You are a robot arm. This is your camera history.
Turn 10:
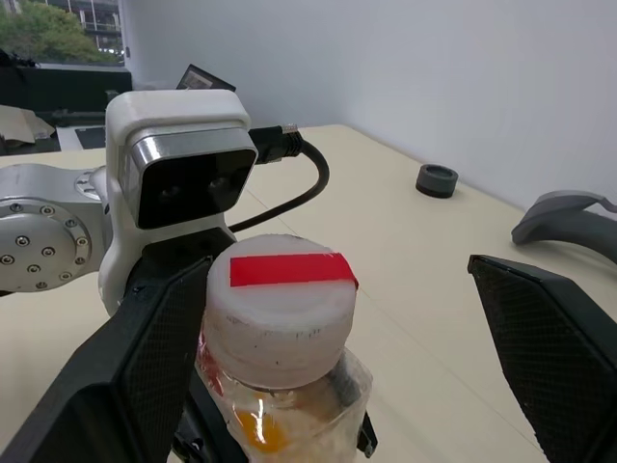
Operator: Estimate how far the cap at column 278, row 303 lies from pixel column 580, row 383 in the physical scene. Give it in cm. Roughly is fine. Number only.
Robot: 6
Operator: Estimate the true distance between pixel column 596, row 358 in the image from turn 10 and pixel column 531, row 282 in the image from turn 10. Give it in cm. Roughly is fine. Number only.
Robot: 2
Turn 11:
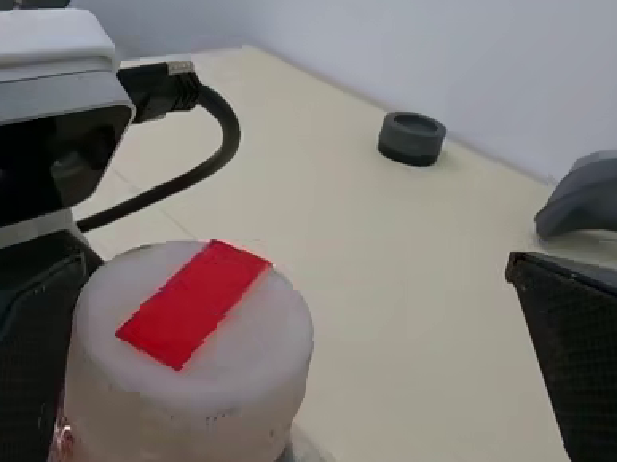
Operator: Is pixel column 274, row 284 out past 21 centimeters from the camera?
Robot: No
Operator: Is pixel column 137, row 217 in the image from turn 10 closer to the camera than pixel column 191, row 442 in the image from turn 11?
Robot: No
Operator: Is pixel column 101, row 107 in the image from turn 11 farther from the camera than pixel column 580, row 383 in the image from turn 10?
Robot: Yes
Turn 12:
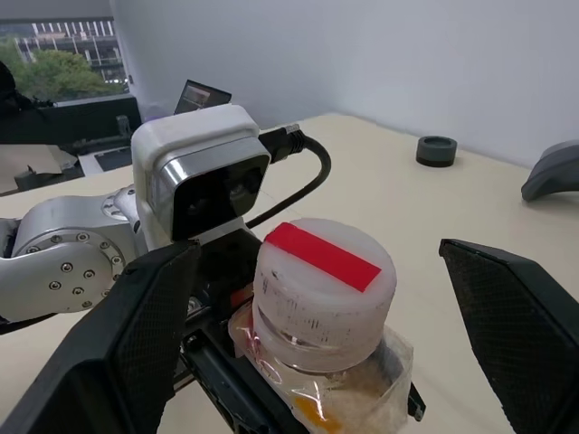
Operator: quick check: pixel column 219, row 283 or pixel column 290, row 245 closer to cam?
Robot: pixel column 290, row 245
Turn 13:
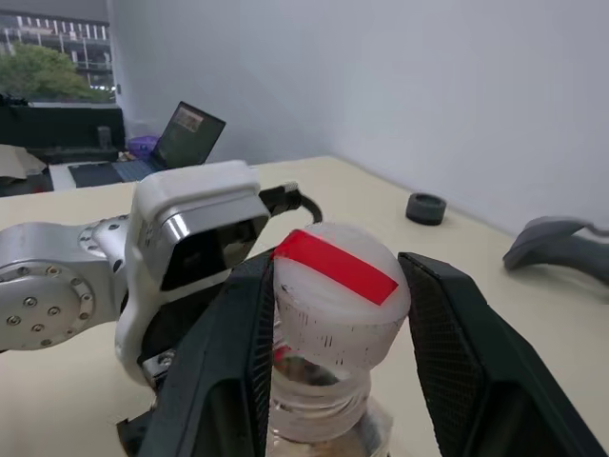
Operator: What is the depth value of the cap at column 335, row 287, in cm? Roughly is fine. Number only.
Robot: 9
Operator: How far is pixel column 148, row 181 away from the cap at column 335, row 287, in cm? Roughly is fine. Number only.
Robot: 8
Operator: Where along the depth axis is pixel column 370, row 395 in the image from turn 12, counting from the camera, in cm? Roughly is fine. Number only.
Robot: 10
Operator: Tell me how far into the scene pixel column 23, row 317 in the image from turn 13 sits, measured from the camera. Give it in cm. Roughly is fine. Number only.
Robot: 18
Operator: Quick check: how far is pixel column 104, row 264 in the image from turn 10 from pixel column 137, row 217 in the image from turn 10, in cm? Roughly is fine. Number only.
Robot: 4
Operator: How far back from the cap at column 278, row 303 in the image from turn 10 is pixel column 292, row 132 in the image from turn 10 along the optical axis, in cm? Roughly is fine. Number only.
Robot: 7
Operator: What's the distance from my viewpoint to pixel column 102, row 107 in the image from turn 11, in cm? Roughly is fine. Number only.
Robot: 12
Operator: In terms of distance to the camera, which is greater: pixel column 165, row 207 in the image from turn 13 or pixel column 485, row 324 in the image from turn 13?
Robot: pixel column 165, row 207 in the image from turn 13
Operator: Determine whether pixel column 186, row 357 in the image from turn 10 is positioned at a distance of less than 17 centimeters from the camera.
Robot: Yes
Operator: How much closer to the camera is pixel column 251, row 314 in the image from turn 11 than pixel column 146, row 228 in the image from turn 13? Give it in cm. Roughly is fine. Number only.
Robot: 3
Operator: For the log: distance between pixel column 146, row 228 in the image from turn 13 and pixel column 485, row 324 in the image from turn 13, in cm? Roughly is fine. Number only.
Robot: 11
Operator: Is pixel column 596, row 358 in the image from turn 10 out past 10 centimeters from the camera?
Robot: No
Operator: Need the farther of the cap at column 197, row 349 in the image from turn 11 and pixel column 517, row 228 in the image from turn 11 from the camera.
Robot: pixel column 517, row 228 in the image from turn 11
